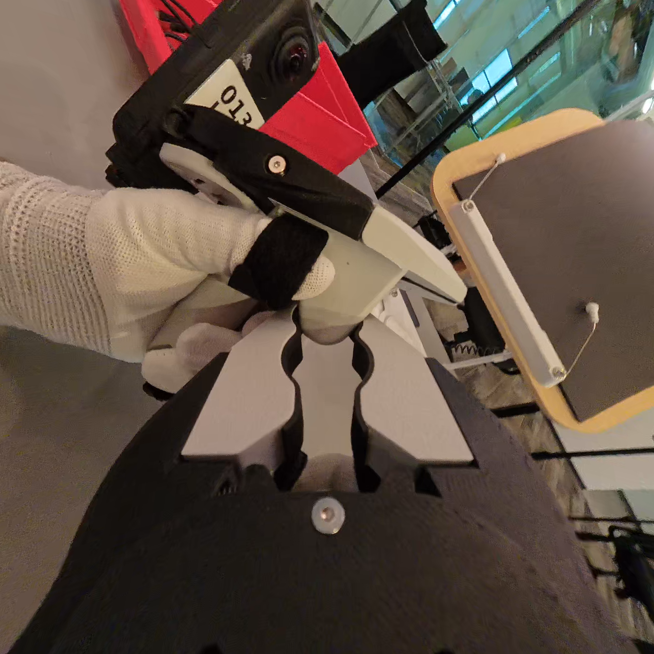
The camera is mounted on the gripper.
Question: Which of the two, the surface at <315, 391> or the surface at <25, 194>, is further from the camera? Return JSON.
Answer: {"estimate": "surface at <315, 391>"}

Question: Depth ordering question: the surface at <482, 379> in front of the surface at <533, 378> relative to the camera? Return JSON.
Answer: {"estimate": false}

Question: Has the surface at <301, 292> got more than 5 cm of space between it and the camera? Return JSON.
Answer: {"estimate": true}

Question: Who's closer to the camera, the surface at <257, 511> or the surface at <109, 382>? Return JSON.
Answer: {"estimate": "surface at <257, 511>"}

